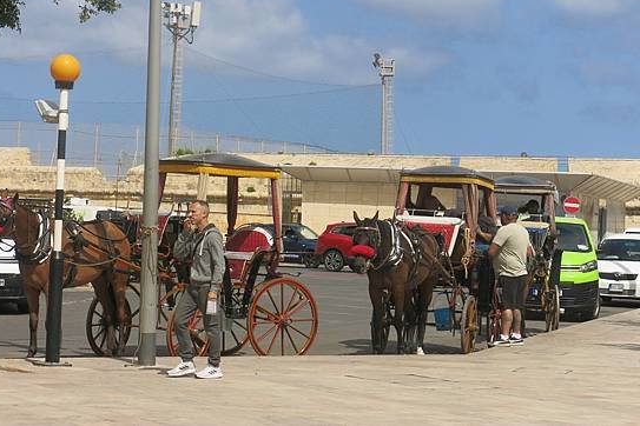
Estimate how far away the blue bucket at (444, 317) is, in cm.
1951.6
